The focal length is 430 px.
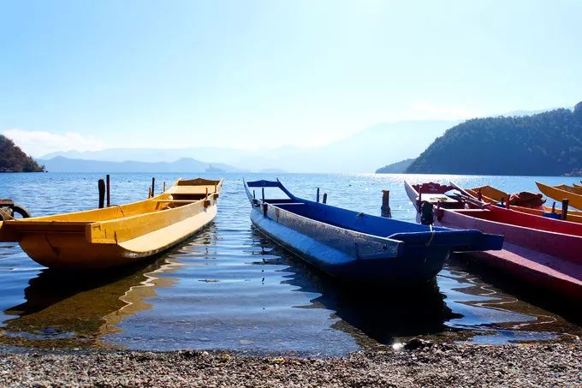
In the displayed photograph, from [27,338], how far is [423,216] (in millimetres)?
9648

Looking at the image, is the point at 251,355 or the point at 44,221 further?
the point at 44,221

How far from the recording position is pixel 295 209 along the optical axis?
1859cm

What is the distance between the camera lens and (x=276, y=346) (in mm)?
6637

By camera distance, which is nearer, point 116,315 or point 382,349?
point 382,349

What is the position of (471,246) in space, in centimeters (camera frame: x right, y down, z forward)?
(344, 100, 827)

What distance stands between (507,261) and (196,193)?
54.0ft

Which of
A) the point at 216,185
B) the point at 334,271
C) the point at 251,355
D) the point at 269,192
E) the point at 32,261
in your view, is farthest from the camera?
the point at 269,192

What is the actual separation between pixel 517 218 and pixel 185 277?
406 inches

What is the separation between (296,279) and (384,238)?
3.76 m

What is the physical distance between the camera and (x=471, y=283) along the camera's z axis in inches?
433

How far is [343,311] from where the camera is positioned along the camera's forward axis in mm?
8438

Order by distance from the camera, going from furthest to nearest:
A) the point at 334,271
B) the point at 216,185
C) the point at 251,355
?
the point at 216,185
the point at 334,271
the point at 251,355

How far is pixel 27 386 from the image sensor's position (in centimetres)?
491

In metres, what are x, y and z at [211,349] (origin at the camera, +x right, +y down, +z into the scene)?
(-1.18, 2.32, 6.49)

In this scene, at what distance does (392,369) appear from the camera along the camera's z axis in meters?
5.54

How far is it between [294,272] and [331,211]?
178 inches

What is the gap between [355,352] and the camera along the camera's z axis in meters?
6.37

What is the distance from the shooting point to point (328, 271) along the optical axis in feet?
33.7

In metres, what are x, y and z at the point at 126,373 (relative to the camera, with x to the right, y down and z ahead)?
(-2.01, 2.19, 5.30)

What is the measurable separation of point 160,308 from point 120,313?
75cm

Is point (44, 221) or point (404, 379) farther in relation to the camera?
point (44, 221)

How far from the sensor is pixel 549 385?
5.09 meters
